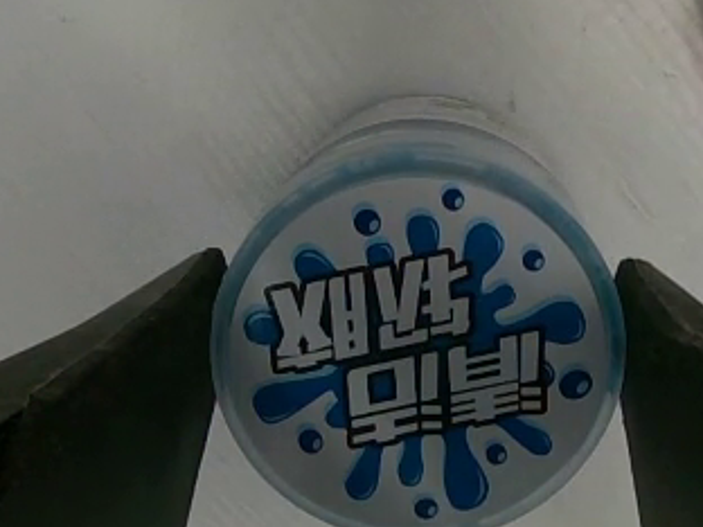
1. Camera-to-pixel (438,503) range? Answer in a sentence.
Looking through the camera, pixel (438,503) is about 139 millimetres away.
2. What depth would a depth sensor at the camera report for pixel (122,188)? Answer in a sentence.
The depth of pixel (122,188) is 216 millimetres.
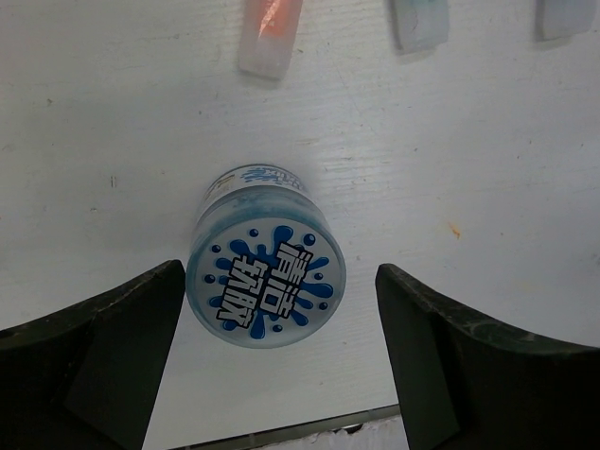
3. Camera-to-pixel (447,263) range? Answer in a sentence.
Looking through the camera, pixel (447,263) is about 241 millimetres away.
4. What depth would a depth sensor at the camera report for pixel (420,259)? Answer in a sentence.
The depth of pixel (420,259) is 236 millimetres.
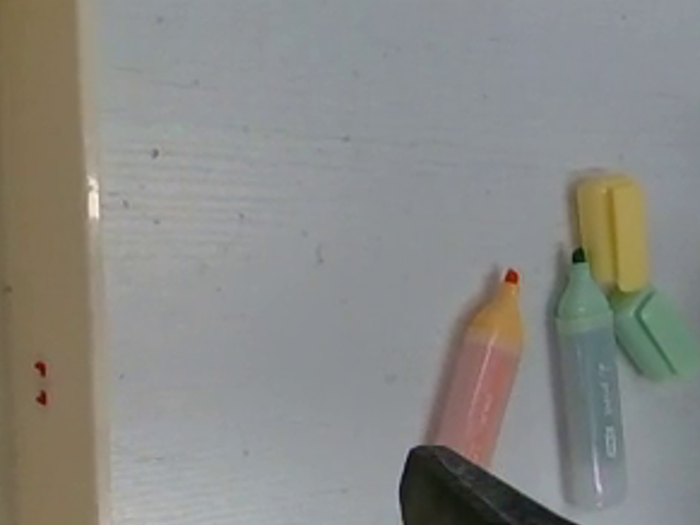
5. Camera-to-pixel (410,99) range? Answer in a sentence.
Looking through the camera, pixel (410,99) is about 354 millimetres away.
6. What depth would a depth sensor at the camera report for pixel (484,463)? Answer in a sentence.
The depth of pixel (484,463) is 356 millimetres.
